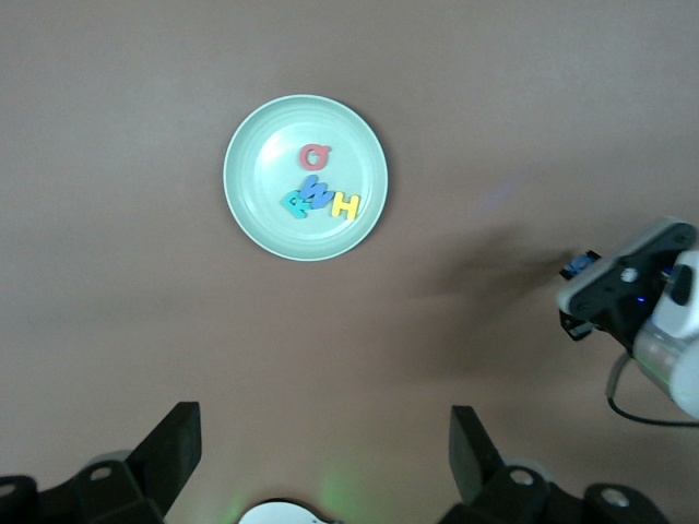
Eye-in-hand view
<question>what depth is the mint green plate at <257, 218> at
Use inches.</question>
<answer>21.4</answer>
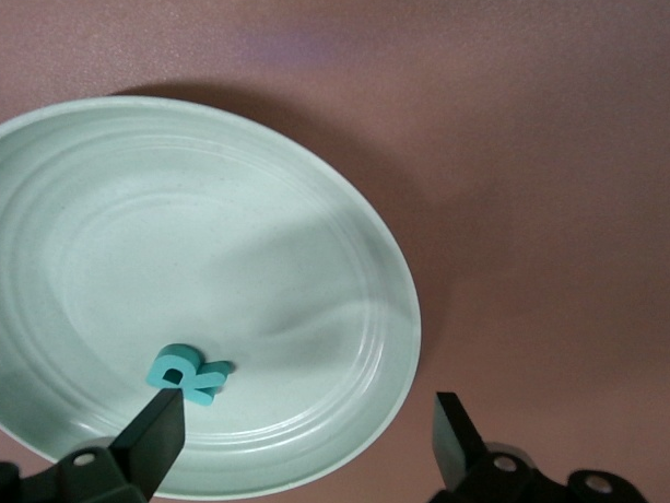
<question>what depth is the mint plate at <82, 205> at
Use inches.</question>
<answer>6.7</answer>
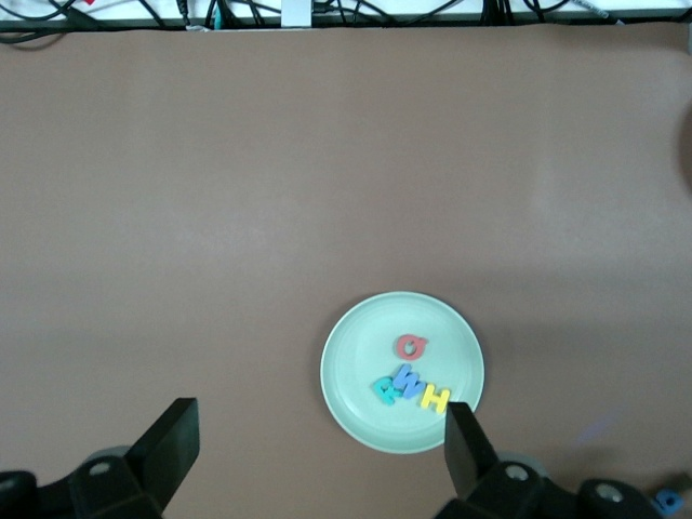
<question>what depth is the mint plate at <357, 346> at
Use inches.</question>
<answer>21.1</answer>
